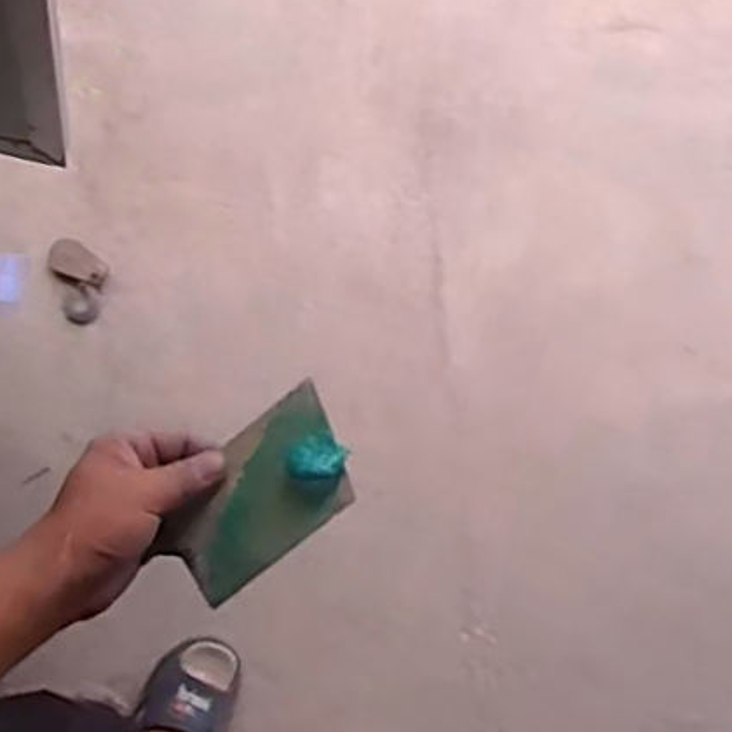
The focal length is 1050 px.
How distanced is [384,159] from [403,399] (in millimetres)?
436

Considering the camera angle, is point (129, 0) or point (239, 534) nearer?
point (239, 534)

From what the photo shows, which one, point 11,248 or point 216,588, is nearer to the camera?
point 216,588

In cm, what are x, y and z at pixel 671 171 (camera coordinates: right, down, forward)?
(54.9, -35.4, 193.4)

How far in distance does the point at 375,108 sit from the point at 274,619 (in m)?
0.936

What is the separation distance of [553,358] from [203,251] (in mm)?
636

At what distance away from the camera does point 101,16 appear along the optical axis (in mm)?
1874

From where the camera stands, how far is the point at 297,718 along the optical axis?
1578mm

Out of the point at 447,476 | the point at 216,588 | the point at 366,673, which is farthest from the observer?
the point at 447,476

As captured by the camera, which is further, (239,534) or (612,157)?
(612,157)

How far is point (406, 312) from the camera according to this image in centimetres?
181.0

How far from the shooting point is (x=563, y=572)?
1792 millimetres

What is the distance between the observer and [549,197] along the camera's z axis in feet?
6.273

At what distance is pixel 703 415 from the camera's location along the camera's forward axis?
1878 mm

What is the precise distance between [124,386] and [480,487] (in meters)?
0.626

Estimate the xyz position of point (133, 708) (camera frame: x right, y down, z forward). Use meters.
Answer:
(-0.326, 0.474, 1.493)

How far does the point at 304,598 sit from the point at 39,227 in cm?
74.0

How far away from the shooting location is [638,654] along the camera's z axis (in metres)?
1.724

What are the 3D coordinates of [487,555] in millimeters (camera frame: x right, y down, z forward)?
(195, 307, 1809)

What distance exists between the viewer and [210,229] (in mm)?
1776

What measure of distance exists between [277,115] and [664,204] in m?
0.718

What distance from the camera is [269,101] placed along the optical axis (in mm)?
1928

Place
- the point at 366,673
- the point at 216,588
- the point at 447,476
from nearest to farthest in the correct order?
the point at 216,588 < the point at 366,673 < the point at 447,476
